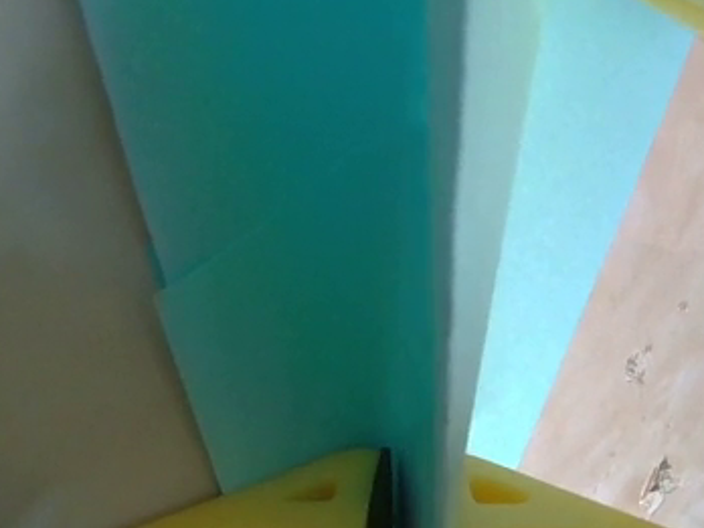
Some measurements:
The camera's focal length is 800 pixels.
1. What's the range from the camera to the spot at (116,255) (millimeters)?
65 mm
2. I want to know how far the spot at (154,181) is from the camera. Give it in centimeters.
6.5 cm
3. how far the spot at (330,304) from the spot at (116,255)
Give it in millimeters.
23 mm
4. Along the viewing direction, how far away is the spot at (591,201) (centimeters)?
11.2 cm
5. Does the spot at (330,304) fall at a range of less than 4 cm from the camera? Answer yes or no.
no
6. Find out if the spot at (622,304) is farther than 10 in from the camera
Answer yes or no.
no
